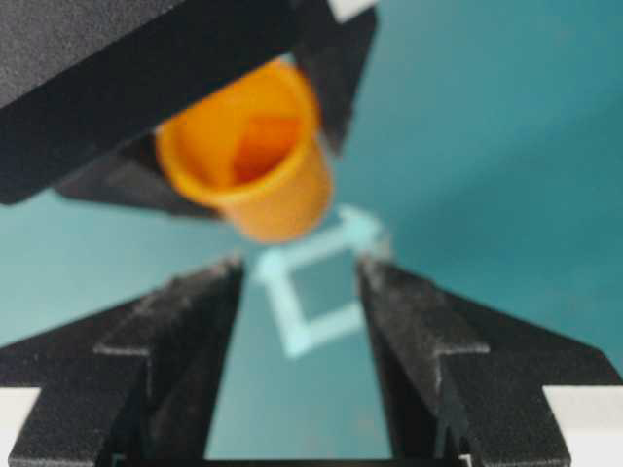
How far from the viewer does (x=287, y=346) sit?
34.1cm

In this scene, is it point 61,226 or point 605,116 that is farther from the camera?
point 61,226

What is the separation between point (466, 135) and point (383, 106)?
53mm

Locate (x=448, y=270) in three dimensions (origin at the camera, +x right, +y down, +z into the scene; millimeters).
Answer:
(74, 15, 334)

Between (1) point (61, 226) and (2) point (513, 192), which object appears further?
(1) point (61, 226)

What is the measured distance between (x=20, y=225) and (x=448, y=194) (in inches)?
10.69

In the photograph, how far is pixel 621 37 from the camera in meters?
0.355

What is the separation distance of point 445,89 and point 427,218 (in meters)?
0.082

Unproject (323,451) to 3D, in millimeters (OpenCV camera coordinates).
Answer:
(8, 105, 319)

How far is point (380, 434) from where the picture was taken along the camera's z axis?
1.034 ft

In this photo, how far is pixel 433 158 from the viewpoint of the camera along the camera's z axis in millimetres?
358

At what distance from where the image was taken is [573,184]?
1.095 feet

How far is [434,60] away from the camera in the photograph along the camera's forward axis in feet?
1.242

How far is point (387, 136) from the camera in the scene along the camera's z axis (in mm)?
369

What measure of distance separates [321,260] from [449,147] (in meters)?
0.096

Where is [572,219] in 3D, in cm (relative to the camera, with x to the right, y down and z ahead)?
(13.7, -1.2, 32.8)

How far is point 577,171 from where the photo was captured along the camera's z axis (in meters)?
0.336

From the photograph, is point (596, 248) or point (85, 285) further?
point (85, 285)

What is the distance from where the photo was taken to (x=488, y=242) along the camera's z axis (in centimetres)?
33.4

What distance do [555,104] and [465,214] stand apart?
81 mm

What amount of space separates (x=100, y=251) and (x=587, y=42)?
31.2 cm
